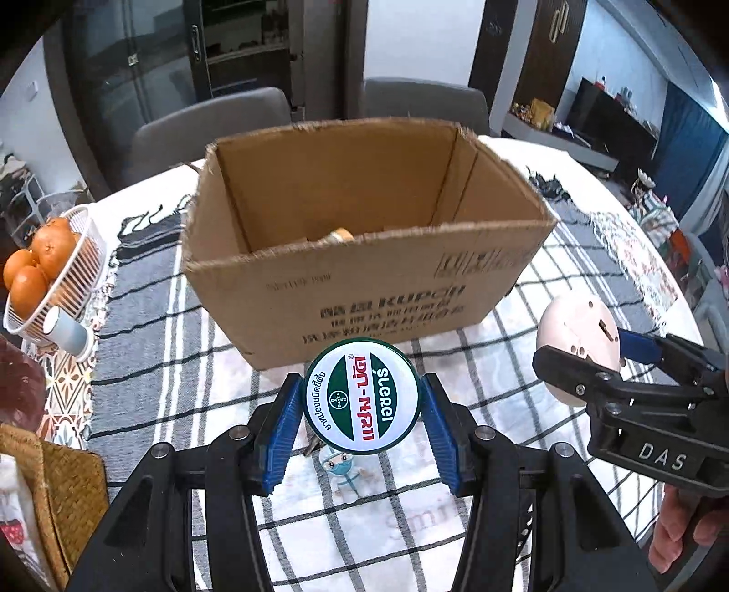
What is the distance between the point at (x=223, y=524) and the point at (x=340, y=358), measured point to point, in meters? 0.075m
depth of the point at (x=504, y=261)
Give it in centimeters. 17.1cm
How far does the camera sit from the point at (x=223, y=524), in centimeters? 4.3cm
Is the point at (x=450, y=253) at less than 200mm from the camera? Yep
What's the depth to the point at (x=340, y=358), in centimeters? 10.9cm
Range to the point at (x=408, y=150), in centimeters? 23.4cm
